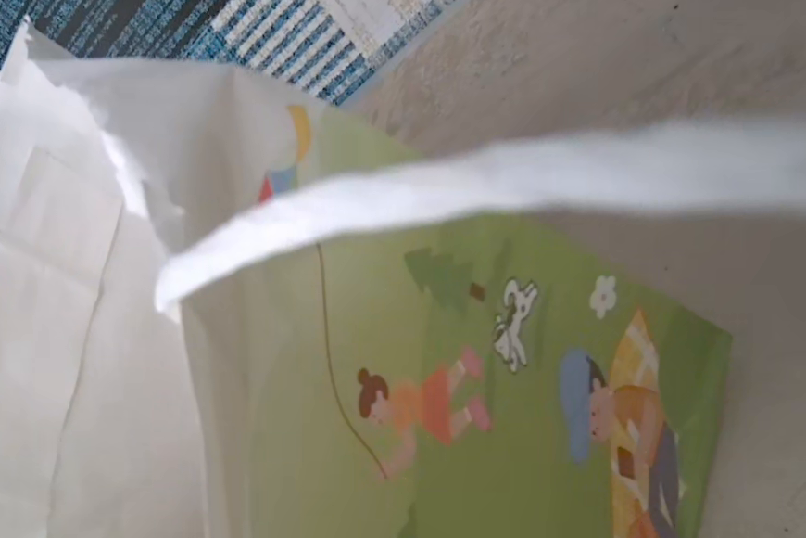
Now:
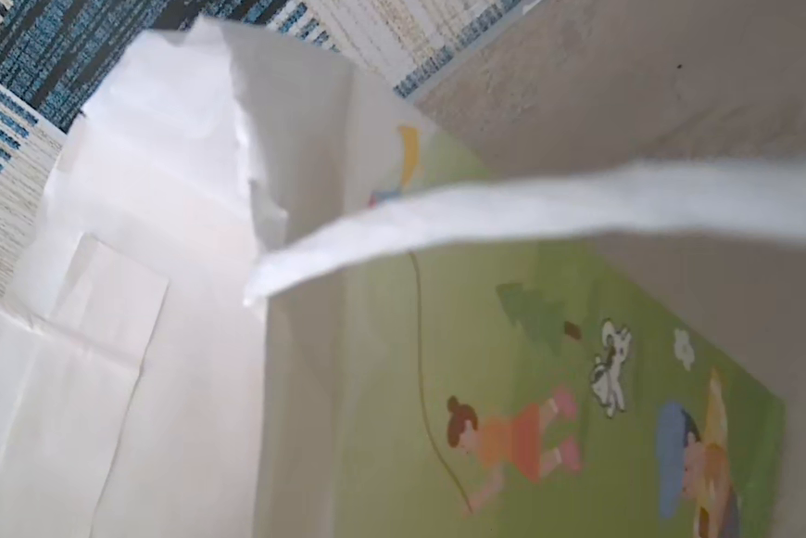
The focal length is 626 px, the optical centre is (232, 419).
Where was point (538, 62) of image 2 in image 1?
[529, 11]
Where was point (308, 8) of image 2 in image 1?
out of view
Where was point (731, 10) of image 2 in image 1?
out of view
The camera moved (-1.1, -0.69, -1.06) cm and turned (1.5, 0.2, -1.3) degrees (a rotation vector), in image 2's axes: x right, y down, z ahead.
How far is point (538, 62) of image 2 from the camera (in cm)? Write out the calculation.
Match in image 1: (529, 11)
Lens distortion: small, but non-square pixels can throw off triangulation
Depth: about 41.5 cm
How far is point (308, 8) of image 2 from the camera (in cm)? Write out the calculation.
Match in image 1: out of view, so can't triangulate
Depth: about 47.4 cm
